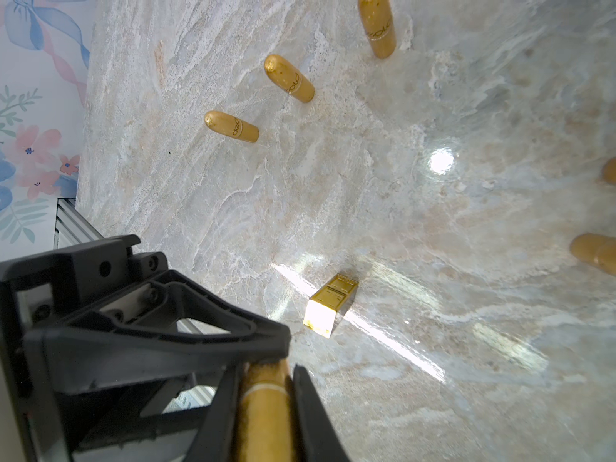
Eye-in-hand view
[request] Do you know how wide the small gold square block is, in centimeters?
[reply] 2.6 centimetres
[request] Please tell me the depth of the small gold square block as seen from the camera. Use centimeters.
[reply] 21.3 centimetres
